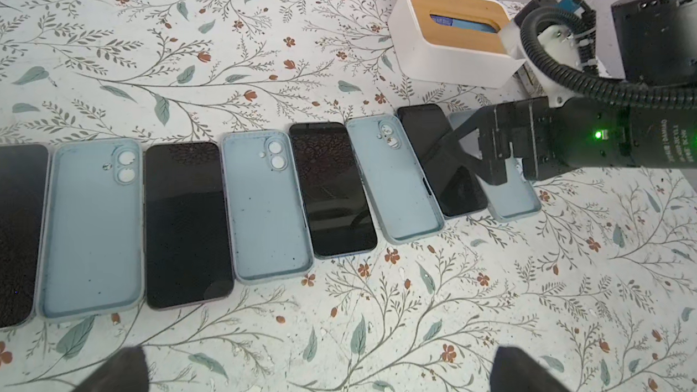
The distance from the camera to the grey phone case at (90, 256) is 30.9 cm.
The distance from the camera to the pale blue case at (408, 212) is 41.1 cm.
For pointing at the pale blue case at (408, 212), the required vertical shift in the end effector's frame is down.
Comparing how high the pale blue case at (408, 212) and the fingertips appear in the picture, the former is higher.
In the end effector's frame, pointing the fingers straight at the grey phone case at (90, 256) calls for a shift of 19.4 cm to the left and 12.2 cm down.
